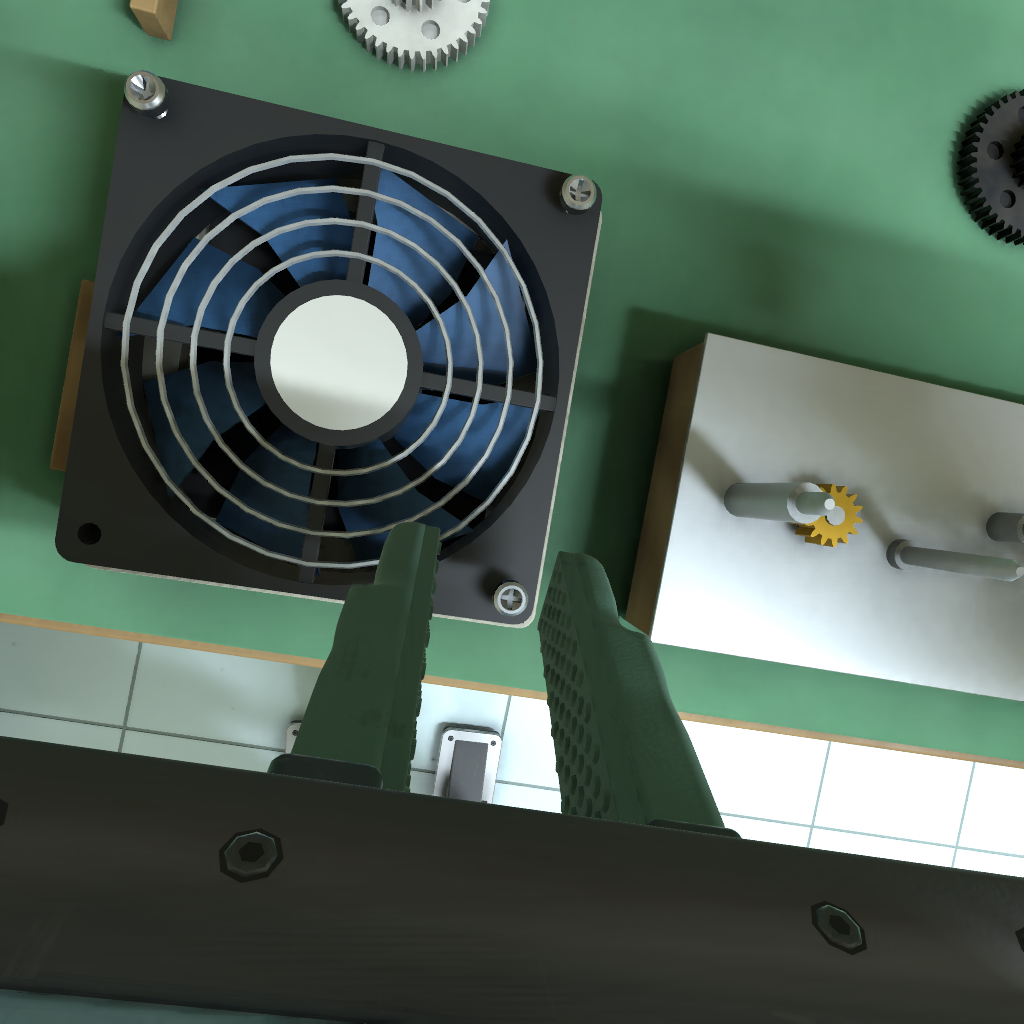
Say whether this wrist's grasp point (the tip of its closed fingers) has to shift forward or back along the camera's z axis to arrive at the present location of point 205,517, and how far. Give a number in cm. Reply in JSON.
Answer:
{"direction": "forward", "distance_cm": 1.9}

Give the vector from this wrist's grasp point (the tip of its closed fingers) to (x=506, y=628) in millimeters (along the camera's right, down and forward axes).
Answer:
(3, 28, 96)

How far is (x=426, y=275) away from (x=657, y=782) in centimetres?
15.0

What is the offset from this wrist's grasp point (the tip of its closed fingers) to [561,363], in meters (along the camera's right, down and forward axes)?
(0.018, -0.054, 0.029)

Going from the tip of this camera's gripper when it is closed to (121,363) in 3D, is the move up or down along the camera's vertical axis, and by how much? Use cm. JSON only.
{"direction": "up", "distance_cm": 5.1}

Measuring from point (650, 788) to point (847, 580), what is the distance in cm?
16.6

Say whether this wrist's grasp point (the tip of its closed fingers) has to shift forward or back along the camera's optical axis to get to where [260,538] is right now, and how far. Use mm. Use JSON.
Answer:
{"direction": "forward", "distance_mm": 34}

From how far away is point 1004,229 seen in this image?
0.866 ft

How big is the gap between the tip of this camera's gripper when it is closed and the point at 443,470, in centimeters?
5.4

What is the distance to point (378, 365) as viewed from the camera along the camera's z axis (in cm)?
17.4

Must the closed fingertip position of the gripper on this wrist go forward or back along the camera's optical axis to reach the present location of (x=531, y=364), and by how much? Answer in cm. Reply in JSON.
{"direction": "forward", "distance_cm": 4.8}

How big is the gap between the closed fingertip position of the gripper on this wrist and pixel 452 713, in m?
0.955

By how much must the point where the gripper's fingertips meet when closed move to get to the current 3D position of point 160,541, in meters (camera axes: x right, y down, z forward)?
(-0.083, -0.007, 0.017)

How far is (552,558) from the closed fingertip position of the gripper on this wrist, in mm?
99

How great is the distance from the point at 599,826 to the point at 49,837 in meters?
0.045

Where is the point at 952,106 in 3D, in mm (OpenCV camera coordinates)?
(170, -157, 263)

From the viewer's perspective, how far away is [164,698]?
0.998 meters

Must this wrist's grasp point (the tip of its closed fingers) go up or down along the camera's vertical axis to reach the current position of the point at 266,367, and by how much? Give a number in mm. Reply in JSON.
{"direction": "up", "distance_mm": 51}

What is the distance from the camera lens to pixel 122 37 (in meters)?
0.223

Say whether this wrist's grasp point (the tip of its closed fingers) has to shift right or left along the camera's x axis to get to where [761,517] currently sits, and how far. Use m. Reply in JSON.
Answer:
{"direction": "right", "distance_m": 0.078}
